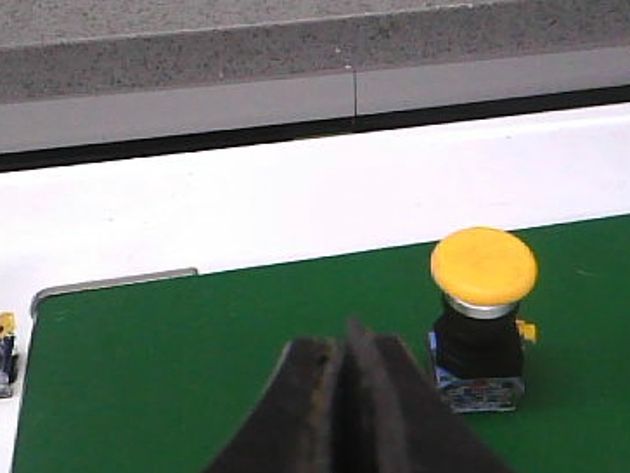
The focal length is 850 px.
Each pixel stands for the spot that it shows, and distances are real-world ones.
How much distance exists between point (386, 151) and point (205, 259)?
0.151m

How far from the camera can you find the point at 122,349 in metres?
0.388

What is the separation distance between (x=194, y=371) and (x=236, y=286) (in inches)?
1.98

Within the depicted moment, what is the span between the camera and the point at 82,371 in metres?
0.381

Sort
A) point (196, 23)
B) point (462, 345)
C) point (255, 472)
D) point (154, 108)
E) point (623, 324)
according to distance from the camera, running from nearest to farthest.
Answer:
1. point (255, 472)
2. point (462, 345)
3. point (623, 324)
4. point (196, 23)
5. point (154, 108)

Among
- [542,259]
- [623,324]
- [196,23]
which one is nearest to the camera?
[623,324]

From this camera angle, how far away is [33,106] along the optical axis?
1.855ft

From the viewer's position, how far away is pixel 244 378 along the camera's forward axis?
1.220 feet

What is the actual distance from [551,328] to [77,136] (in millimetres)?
358

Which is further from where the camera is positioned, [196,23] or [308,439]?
[196,23]

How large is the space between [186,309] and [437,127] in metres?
0.271

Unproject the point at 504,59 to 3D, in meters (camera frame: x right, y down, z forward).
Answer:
(0.131, -0.122, 0.579)

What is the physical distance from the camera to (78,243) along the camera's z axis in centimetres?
53.6

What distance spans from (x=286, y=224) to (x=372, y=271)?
0.137 meters

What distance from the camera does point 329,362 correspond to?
0.111 metres

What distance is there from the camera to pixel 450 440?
0.291 feet

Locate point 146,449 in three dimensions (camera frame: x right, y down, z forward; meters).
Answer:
(-0.068, 0.086, 0.351)

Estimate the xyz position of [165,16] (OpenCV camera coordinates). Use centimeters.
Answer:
(-9.6, -14.1, 54.2)

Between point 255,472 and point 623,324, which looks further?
point 623,324

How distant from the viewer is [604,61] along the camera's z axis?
0.590 meters

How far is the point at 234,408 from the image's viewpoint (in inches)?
14.24

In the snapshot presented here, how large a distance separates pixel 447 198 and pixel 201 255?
16.1 cm

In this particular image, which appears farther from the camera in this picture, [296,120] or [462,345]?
[296,120]
